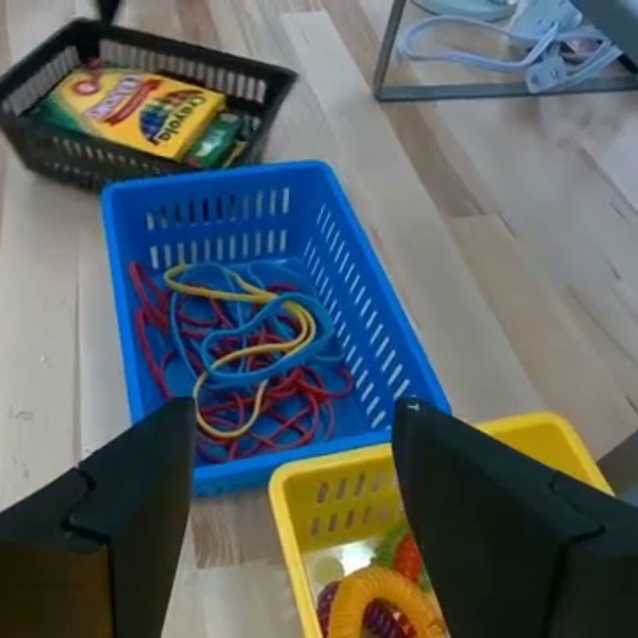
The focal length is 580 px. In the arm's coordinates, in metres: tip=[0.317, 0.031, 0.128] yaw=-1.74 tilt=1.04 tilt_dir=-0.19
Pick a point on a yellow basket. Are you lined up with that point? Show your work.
Yellow basket: pixel (335, 497)
Going straight down, the gripper lands at: (254, 601)
Error right in the image ≈ 0.028 m
Error up in the image ≈ 0.027 m
Image right, in the arm's axes = (cos(yaw), sin(yaw)) = (cos(-1.74), sin(-1.74)) = (-0.168, -0.986)
Image up, in the arm's axes = (-sin(yaw), cos(yaw)) = (0.986, -0.168)
Move = error right · image right + error up · image up = 0.028 · (-0.168, -0.986) + 0.027 · (0.986, -0.168) = (0.022, -0.032) m
Target = tip + move = (0.317, 0.031) + (0.022, -0.032) = (0.339, -0.001) m
Length of the move = √(0.022² + (-0.032)²) = 0.039 m
Lined up (within 0.02 m)? 0.039 ≥ 0.02, so no
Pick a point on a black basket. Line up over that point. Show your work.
Black basket: pixel (75, 158)
Going straight down, the gripper lands at: (254, 601)
Error right in the image ≈ -0.101 m
Error up in the image ≈ 0.222 m
Image right, in the arm's axes = (cos(yaw), sin(yaw)) = (cos(-1.74), sin(-1.74)) = (-0.168, -0.986)
Image up, in the arm's axes = (-sin(yaw), cos(yaw)) = (0.986, -0.168)
Move = error right · image right + error up · image up = -0.101 · (-0.168, -0.986) + 0.222 · (0.986, -0.168) = (0.236, 0.062) m
Target = tip + move = (0.317, 0.031) + (0.236, 0.062) = (0.553, 0.093) m
Length of the move = √(0.236² + 0.062²) = 0.244 m
Lined up before the move (within 0.02 m)? 0.244 ≥ 0.02, so no
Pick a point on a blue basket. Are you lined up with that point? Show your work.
Blue basket: pixel (236, 215)
Going straight down, the gripper lands at: (254, 601)
Error right in the image ≈ -0.009 m
Error up in the image ≈ 0.175 m
Image right, in the arm's axes = (cos(yaw), sin(yaw)) = (cos(-1.74), sin(-1.74)) = (-0.168, -0.986)
Image up, in the arm's axes = (-sin(yaw), cos(yaw)) = (0.986, -0.168)
Move = error right · image right + error up · image up = -0.009 · (-0.168, -0.986) + 0.175 · (0.986, -0.168) = (0.174, -0.021) m
Target = tip + move = (0.317, 0.031) + (0.174, -0.021) = (0.491, 0.010) m
Length of the move = √(0.174² + (-0.021)²) = 0.175 m
Lined up (within 0.02 m)? 0.175 ≥ 0.02, so no
